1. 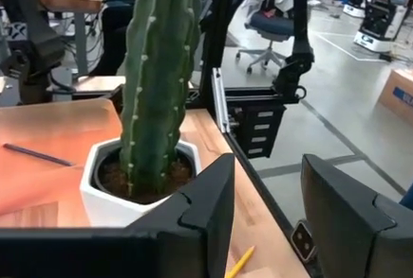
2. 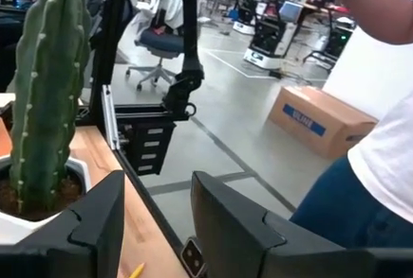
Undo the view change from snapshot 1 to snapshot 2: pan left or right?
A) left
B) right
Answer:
A)
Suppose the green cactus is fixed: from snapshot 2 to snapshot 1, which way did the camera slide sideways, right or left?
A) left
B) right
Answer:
A)
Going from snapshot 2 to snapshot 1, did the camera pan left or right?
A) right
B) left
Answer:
B)
